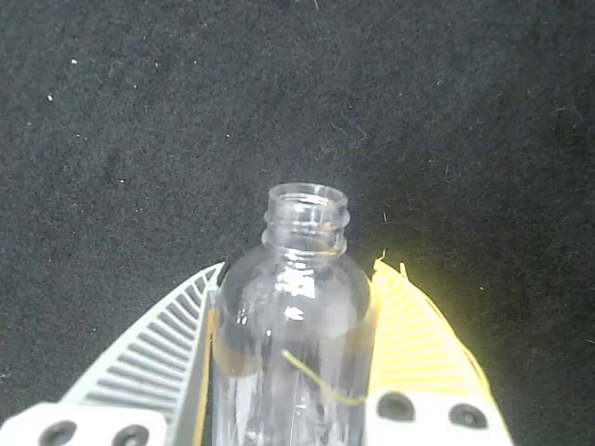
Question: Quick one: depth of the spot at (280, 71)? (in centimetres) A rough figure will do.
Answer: It's roughly 14 centimetres from the lens.

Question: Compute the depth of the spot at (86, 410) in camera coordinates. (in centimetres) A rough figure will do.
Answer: The spot at (86, 410) sits about 7 centimetres away.

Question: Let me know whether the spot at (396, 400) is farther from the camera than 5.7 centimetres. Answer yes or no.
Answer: yes

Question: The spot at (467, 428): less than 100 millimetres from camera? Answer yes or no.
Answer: yes

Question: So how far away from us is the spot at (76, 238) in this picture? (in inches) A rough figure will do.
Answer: Estimated at 7 inches.

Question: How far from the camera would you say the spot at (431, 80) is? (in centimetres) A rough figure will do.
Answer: 14 centimetres from the camera.

